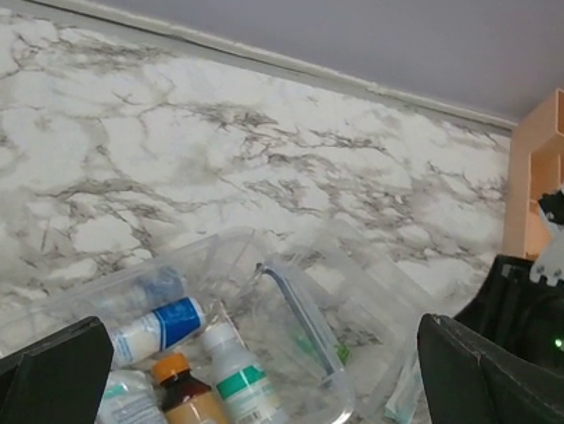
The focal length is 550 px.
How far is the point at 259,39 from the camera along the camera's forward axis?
684mm

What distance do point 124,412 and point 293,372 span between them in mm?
165

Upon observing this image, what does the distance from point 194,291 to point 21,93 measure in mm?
266

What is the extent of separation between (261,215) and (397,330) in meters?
0.188

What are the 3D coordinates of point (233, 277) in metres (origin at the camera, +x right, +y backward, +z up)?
(-0.044, -0.495, -0.061)

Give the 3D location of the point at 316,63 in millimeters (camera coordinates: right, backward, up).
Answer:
(45, -714, 189)

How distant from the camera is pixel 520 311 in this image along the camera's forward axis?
397 mm

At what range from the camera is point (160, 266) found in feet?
1.539

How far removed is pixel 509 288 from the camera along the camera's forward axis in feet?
1.328

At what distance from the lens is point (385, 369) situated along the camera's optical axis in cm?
53.7

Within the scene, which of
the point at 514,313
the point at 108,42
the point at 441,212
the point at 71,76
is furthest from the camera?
the point at 441,212

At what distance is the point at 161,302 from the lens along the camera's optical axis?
0.464 m

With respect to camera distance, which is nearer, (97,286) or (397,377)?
(97,286)

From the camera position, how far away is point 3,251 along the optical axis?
1.535 feet

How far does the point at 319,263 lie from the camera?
1.874ft

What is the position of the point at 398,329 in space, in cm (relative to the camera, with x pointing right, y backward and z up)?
(12.3, -56.5, -12.4)

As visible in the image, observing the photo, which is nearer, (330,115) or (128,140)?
(128,140)

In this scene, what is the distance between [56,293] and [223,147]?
23.6 cm

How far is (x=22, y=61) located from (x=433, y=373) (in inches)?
22.20

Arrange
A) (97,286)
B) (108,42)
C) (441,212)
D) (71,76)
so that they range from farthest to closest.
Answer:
(441,212) → (108,42) → (71,76) → (97,286)

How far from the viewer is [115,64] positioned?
1.997ft

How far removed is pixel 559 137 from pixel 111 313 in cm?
57.2

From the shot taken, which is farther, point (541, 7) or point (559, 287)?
point (541, 7)
